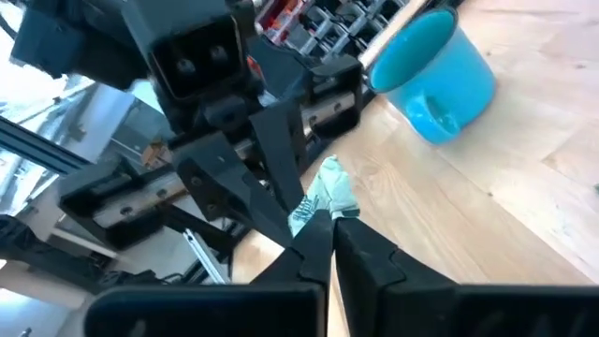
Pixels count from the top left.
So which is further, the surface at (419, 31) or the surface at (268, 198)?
surface at (419, 31)
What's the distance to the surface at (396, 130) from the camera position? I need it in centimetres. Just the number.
42.7
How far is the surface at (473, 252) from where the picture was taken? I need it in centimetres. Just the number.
25.2
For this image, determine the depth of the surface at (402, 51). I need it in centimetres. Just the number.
36.3
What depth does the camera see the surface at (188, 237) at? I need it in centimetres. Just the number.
60.5
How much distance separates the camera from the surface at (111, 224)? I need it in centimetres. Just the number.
16.0
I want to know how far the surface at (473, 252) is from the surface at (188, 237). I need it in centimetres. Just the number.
51.6
